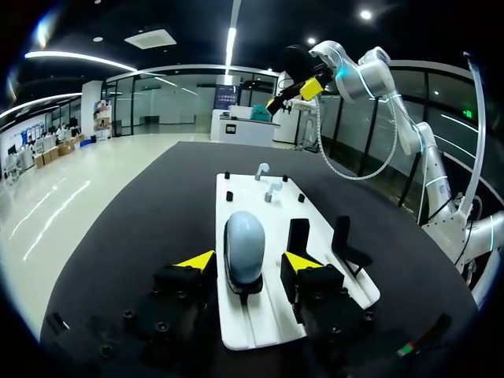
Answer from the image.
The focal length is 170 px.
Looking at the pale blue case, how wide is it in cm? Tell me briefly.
Around 2.4 cm, I'd say.
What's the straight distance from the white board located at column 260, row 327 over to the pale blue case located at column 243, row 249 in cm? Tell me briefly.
About 6.4 cm.
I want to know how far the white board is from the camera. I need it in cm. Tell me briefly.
Roughly 9.0 cm.
